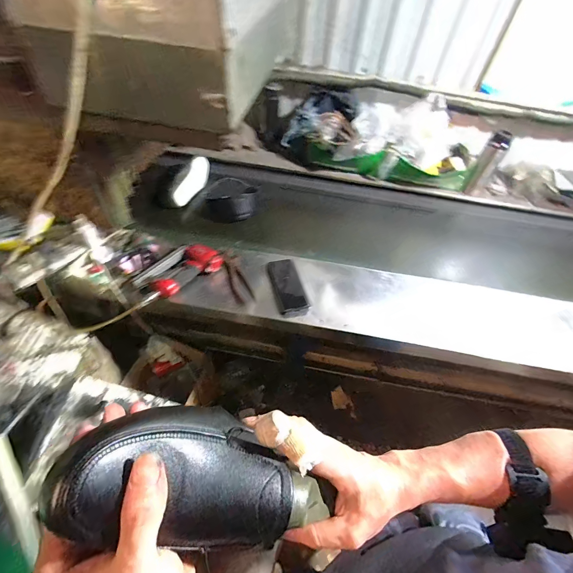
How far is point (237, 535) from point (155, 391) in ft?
3.985

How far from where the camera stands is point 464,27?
0.962m

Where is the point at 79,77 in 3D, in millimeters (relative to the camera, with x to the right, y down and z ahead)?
(-377, -382, 574)

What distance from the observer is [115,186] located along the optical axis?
0.900m

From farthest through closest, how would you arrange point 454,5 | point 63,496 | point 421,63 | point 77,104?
point 421,63 > point 454,5 > point 77,104 > point 63,496

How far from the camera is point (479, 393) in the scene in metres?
1.426

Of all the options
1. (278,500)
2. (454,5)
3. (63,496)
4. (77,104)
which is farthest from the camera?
(454,5)

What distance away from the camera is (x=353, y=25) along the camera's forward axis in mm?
1023

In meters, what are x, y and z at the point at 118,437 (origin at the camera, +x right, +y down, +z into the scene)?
(-0.103, 0.092, 0.193)

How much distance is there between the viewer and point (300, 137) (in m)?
1.222

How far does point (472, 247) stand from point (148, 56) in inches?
49.66

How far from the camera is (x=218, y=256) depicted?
86.7 centimetres

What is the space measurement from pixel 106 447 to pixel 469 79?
4.584 ft

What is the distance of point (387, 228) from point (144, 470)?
1228 millimetres

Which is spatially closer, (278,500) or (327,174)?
(278,500)

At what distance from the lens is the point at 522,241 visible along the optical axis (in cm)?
123.4

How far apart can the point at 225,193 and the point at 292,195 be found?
9.26 inches

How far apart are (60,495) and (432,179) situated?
1.292m

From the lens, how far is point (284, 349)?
1.531 metres

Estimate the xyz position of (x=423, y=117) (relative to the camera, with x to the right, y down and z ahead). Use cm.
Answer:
(46.5, -57.7, 107.1)

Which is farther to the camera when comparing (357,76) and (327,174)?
(327,174)

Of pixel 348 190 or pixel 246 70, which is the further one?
pixel 348 190

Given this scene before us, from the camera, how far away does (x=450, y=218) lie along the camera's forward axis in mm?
1232
